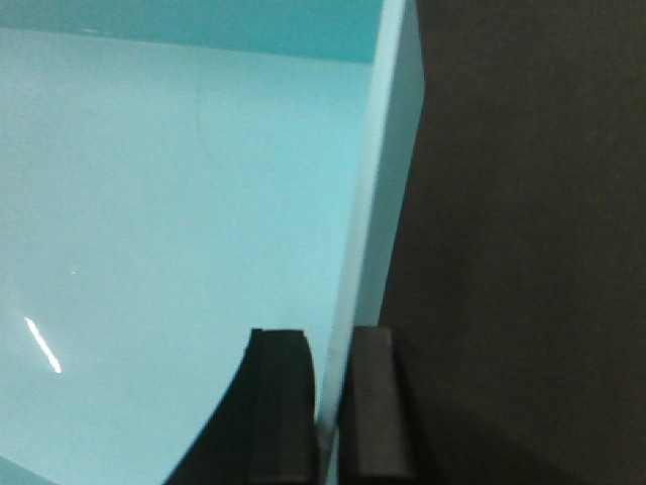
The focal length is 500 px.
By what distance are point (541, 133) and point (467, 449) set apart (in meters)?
0.321

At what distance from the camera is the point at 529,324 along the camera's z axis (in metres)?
0.416

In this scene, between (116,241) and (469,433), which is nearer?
(116,241)

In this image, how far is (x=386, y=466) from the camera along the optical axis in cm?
7.8

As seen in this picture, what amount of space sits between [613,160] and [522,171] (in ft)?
0.268

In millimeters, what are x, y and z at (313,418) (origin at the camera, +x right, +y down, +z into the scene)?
(-2, 33, 87)

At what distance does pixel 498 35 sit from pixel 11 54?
1.765 ft

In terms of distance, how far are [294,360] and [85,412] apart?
156 millimetres

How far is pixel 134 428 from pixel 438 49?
565mm

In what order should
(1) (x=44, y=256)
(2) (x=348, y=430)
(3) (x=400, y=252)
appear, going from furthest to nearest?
(3) (x=400, y=252)
(1) (x=44, y=256)
(2) (x=348, y=430)

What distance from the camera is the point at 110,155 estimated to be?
0.746 feet

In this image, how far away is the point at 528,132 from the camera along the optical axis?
525 millimetres

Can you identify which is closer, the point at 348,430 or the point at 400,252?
the point at 348,430

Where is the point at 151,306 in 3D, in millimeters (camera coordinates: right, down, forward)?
(-73, 34, 213)

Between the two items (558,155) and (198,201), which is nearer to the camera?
(198,201)

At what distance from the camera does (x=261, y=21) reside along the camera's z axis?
193 millimetres

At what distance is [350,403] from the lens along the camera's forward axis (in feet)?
0.299

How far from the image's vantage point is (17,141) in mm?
243

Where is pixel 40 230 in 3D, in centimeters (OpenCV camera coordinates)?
(-13.2, 0.2, 23.5)

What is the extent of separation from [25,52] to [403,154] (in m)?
0.200

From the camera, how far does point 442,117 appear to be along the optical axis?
565 millimetres

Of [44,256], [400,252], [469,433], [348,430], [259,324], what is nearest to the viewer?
[348,430]

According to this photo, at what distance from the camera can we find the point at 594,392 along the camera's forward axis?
0.377 meters
